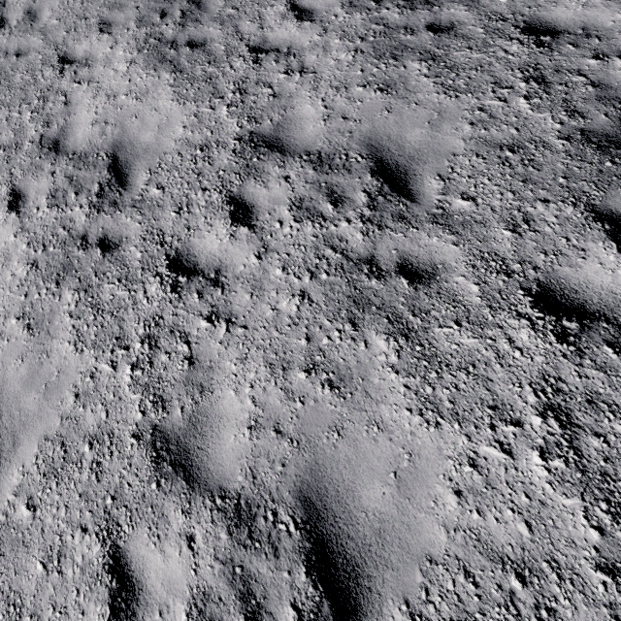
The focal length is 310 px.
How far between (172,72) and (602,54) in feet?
20.9

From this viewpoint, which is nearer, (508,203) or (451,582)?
(451,582)

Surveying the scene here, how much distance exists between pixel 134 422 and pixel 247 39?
20.9 feet

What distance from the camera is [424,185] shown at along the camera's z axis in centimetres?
369

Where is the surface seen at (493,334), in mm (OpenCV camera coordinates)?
(1733, 225, 2941)

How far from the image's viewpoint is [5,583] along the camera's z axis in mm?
3094

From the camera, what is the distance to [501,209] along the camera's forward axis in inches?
133

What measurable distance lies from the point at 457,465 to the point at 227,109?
5615 mm

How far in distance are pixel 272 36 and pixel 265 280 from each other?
468 centimetres

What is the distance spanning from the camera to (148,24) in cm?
609

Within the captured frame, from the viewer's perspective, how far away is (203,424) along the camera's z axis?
3199 millimetres

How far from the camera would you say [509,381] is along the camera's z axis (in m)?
2.77

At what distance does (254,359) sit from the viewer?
3.32 metres

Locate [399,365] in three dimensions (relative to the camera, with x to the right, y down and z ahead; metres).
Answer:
(0.86, 0.53, 3.02)

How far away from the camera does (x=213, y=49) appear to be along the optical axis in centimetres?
549

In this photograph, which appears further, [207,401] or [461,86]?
[461,86]

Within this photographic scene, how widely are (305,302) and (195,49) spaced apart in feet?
17.8

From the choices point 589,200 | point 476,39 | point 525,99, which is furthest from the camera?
point 476,39

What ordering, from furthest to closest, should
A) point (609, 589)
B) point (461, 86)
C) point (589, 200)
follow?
point (461, 86) > point (589, 200) > point (609, 589)

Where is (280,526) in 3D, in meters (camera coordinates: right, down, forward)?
(-0.26, 1.89, 2.72)

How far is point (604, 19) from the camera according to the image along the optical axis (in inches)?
163

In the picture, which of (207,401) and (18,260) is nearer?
(207,401)

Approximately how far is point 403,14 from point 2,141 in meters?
7.43
